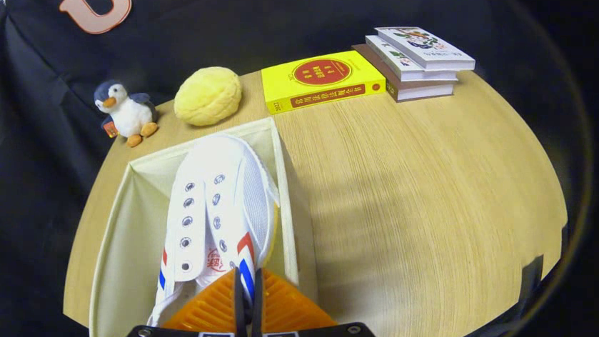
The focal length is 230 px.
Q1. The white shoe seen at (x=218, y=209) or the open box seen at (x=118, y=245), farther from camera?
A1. the open box

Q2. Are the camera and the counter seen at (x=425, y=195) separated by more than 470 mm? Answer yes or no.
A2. no

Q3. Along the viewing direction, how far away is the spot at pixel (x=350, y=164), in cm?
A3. about 36.5 cm

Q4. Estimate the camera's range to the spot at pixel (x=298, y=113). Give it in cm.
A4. about 47.1 cm

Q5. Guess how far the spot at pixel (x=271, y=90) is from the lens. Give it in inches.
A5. about 19.1 in

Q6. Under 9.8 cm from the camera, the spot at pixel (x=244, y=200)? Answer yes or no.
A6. no

